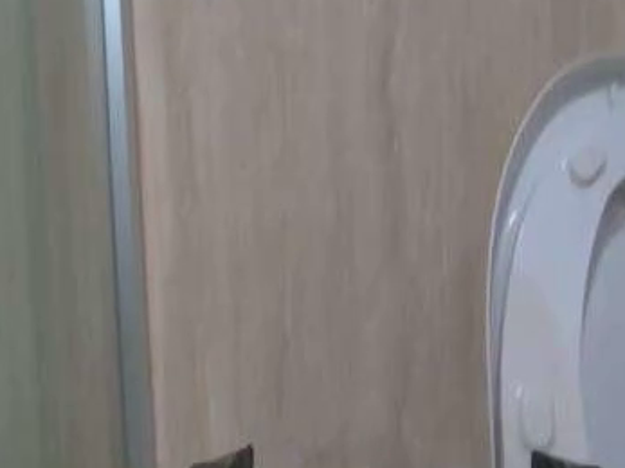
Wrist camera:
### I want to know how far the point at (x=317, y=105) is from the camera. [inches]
31.4 in

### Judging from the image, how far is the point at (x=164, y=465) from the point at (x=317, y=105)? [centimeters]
40.9 cm

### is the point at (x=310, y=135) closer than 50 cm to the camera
no

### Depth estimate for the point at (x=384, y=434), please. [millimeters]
782 mm

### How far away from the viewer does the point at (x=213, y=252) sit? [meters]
0.784 m

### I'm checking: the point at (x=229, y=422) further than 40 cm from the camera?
yes

